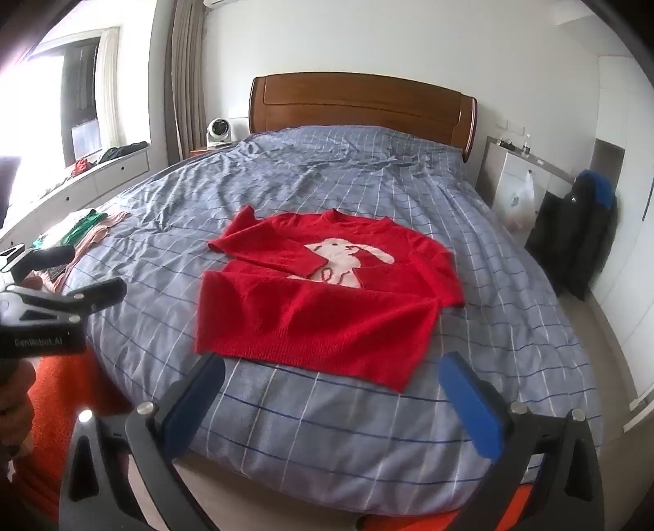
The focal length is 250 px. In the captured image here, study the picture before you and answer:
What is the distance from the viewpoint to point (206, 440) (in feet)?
0.73

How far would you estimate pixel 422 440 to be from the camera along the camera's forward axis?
221mm

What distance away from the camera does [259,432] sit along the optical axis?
0.755 ft

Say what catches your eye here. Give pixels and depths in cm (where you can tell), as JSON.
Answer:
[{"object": "wooden headboard", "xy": [364, 106], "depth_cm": 149.9}, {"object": "dark jacket", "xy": [581, 237]}, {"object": "orange rug", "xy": [70, 396]}]

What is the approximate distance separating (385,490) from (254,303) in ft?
0.92

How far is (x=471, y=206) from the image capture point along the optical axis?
28.28 inches

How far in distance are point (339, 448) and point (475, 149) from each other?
2.15 meters

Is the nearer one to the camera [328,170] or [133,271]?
[133,271]

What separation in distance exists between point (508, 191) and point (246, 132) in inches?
88.16

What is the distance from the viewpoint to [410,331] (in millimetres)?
305

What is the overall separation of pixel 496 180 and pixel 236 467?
6.283 feet

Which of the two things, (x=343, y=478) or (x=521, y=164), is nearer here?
(x=343, y=478)

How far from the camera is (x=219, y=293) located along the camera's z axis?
0.32 m

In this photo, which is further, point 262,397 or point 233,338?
point 233,338

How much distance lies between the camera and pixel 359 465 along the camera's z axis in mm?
211

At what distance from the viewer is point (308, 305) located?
32.1 centimetres

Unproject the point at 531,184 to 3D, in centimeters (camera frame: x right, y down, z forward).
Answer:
(133.7, -64.2, 117.7)

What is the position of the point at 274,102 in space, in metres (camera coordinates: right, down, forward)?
(-0.447, -1.438, 1.620)
